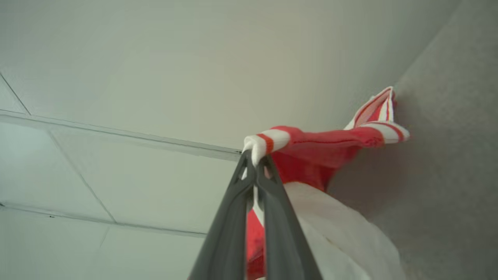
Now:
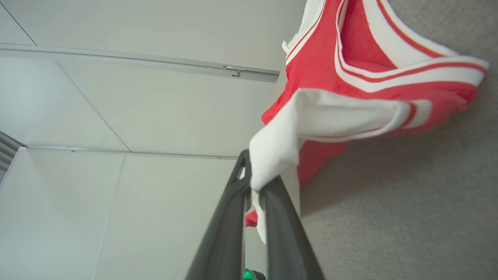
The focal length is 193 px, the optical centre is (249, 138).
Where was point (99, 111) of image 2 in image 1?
[92, 179]
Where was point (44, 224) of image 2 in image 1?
out of view
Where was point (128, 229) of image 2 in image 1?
out of view
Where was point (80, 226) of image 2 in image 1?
out of view
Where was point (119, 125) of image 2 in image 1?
[110, 195]
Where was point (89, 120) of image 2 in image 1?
[77, 185]
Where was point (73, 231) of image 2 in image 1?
out of view
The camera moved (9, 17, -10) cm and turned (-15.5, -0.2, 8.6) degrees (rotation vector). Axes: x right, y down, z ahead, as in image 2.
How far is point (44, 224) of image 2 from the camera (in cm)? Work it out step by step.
In image 1: out of view, so can't triangulate
Estimated depth ≈ 98.1 cm
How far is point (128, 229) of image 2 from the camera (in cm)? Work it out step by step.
In image 1: out of view, so can't triangulate
Estimated depth ≈ 108.2 cm
